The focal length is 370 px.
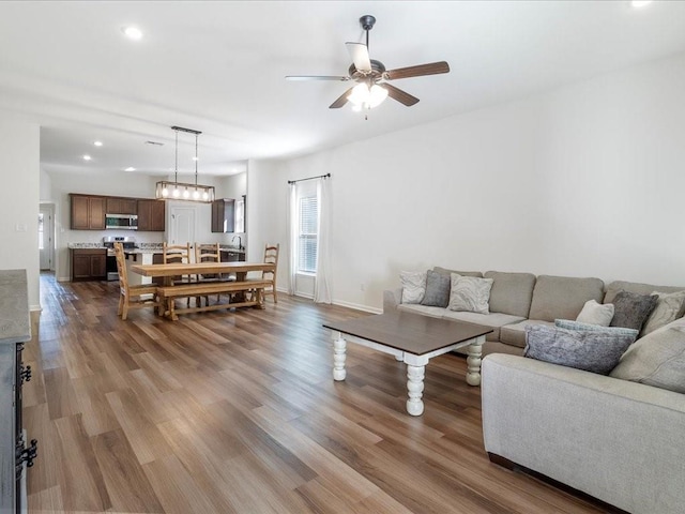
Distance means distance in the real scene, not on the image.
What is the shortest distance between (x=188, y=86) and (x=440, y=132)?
3.06m

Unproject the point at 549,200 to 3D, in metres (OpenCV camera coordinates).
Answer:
(2.19, -0.59, 3.90)

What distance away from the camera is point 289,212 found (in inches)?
291

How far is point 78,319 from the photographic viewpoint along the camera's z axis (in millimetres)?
5004

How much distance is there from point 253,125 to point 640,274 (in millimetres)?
4796

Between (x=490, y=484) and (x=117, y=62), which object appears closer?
(x=490, y=484)

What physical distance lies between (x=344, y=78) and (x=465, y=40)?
103 centimetres

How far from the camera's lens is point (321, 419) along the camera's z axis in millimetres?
2422

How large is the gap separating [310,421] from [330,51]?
286cm

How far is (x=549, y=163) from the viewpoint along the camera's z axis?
3900mm

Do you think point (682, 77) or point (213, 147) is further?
point (213, 147)

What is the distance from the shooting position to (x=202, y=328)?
4719mm

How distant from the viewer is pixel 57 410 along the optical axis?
2465 millimetres

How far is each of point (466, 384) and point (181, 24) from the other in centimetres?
355

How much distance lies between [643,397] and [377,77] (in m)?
2.45

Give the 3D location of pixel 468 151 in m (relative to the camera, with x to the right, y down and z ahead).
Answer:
(1.56, -1.31, 4.58)

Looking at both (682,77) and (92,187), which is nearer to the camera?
(682,77)

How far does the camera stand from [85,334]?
4.28m

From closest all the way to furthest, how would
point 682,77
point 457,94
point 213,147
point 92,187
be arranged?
point 682,77 < point 457,94 < point 213,147 < point 92,187

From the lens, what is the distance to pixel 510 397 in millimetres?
1829

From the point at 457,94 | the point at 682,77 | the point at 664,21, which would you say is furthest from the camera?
the point at 457,94

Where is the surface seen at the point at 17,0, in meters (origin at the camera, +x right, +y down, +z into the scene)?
(-2.17, -1.72, 2.47)

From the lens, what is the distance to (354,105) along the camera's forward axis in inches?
119
